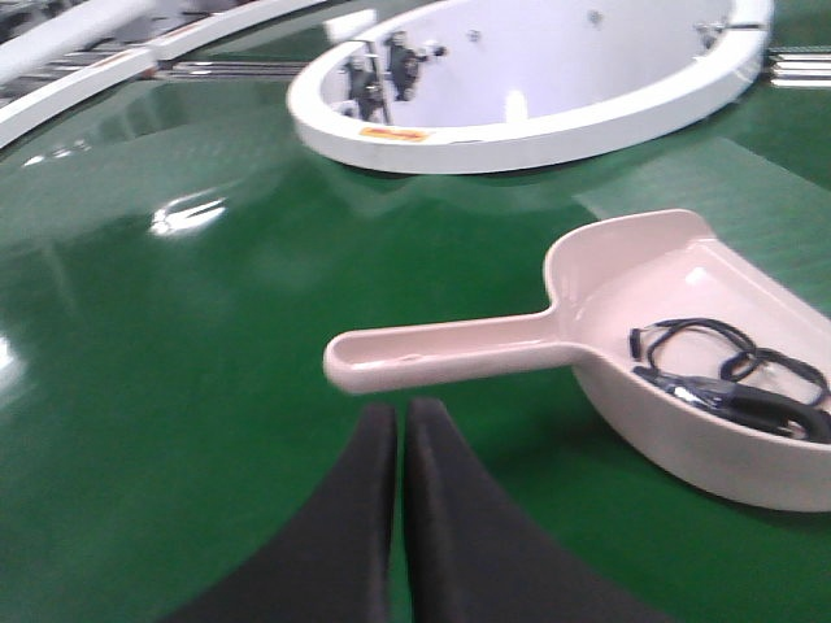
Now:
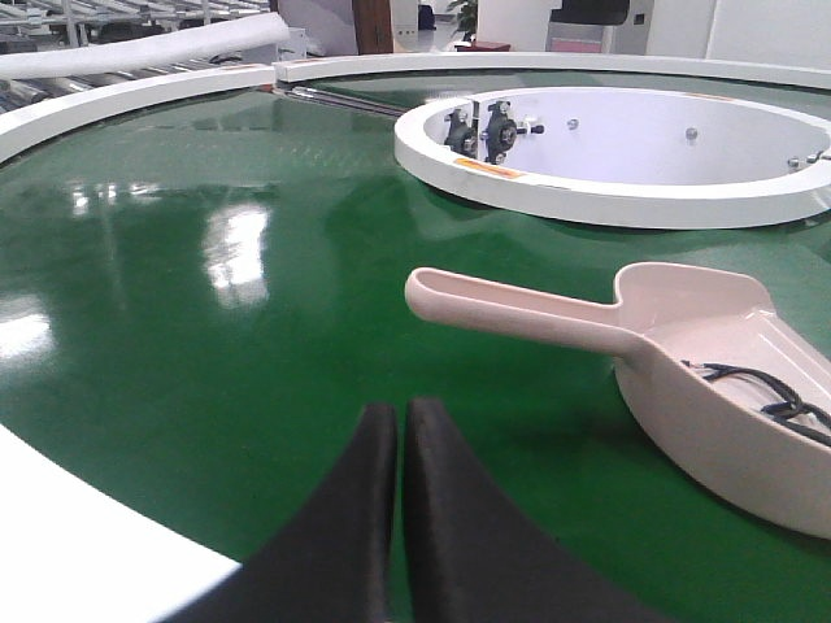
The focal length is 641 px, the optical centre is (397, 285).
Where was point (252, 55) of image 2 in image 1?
[125, 32]
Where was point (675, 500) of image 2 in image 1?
[653, 501]
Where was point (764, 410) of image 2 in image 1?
[721, 371]
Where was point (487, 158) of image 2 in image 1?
[398, 100]
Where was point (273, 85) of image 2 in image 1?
[153, 68]
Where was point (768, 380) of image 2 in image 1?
[719, 328]
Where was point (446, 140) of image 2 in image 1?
[349, 94]
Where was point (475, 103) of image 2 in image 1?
[369, 43]
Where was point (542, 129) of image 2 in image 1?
[444, 50]
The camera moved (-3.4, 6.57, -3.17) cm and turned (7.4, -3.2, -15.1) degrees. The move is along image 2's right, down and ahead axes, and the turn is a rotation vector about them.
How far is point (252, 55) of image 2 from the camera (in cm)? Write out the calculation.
In image 1: (125, 32)
Lens distortion: small
Corrected for the turn = (125, 32) rotated by (-7.4, 3.2, 15.1) degrees = (237, 74)
Disparity in y = 74 - 55 = 19 px
Pixels from centre = 74 - 285 = -211 px
Depth = (focal length * move down - pixels from centre * move ahead) / disparity = (641 * 6.57 - (-211) * (-3.17)) / 19 = (4211.37 - 668.87) / 19 = 3542.5 / 19 = 186.4 cm
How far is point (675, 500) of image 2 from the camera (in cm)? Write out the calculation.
In image 1: (653, 501)
Lens distortion: small
Corrected for the turn = (653, 501) rotated by (-7.4, 3.2, 15.1) degrees = (630, 674)
Disparity in y = 674 - 500 = 174 px
Pixels from centre = 674 - 285 = 389 px
Depth = (focal length * move down - pixels from centre * move ahead) / disparity = (641 * 6.57 - 389 * (-3.17)) / 174 = (4211.37 - (-1233.13)) / 174 = 5444.5 / 174 = 31.3 cm
